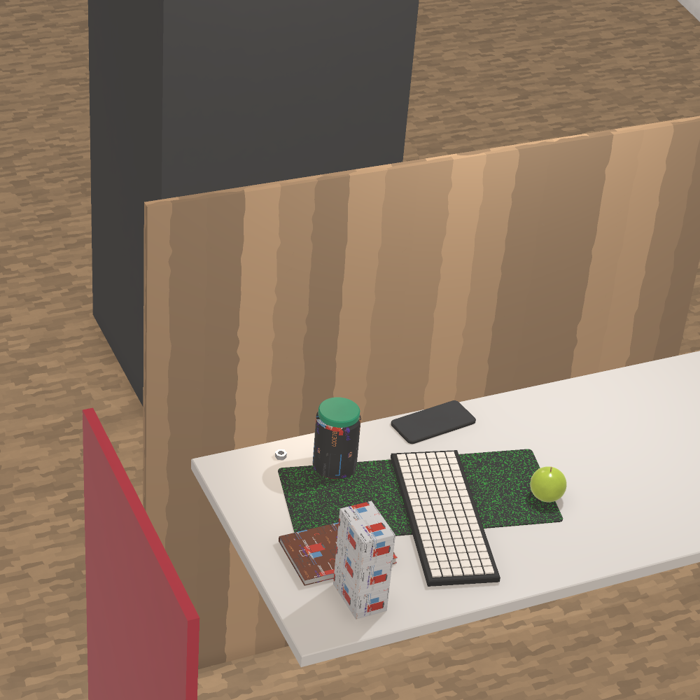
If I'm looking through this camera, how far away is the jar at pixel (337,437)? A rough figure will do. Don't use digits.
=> Three hundred twenty-five centimetres
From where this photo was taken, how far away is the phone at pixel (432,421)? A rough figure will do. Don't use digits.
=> Three hundred forty-seven centimetres
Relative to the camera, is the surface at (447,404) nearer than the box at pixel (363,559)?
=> No
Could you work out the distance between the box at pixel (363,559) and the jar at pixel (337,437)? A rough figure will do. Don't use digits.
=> Thirty-seven centimetres
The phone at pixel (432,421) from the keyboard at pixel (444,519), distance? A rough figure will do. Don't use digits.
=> Thirty centimetres
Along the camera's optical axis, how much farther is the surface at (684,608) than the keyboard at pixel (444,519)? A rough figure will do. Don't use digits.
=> One hundred nine centimetres
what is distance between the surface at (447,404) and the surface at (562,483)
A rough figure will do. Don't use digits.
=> Thirty-four centimetres
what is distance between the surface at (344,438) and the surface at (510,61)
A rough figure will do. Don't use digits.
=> Three hundred seventy-three centimetres
